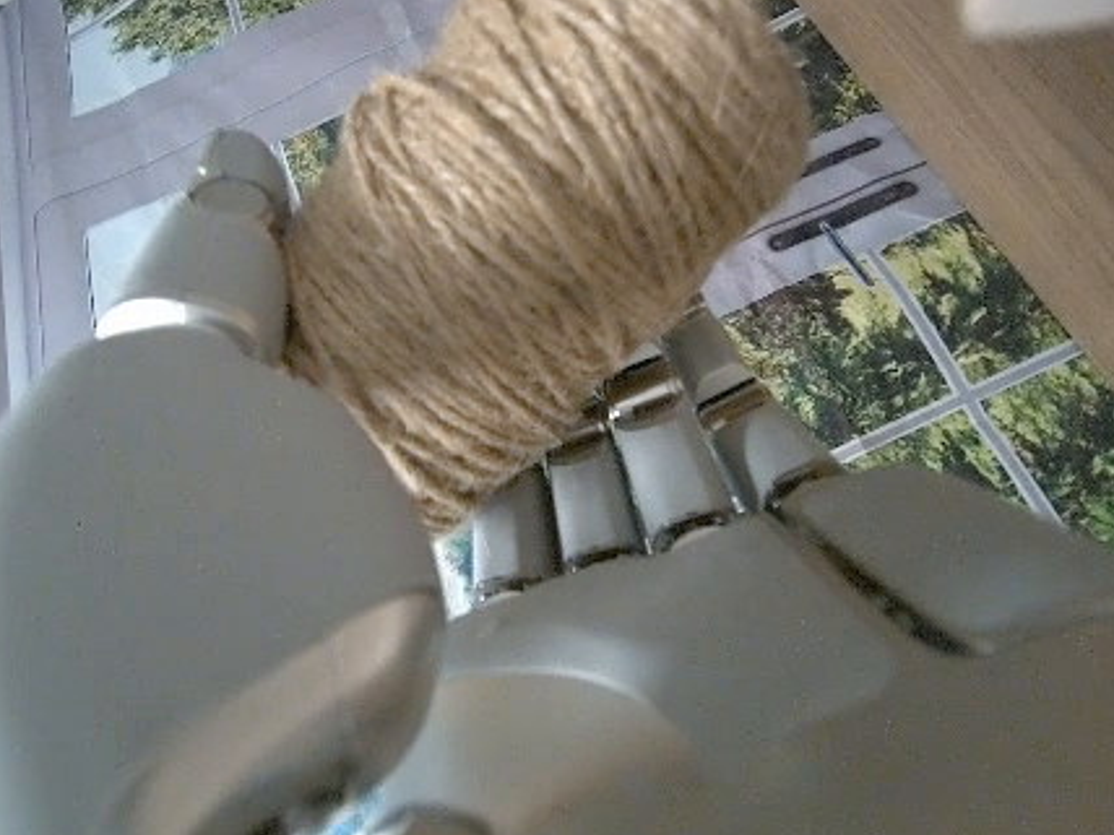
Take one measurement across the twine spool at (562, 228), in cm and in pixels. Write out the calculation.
True size ≈ 5.8 cm
Edge pixels: (389, 75), (668, 322)
Size in pixels = √((668 - 389)² + (322 - 75)²) = 373 px
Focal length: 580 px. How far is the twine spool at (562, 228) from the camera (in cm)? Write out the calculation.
Depth = focal length × true size / size in pixels = 580 × 5.8 / 373 = 9.0 cm
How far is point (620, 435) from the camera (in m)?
0.114
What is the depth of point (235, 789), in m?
0.043
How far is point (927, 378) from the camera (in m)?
0.400
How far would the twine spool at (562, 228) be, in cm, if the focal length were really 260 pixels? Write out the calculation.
Depth = focal length × true size / size in pixels = 260 × 5.8 / 373 = 4.0 cm
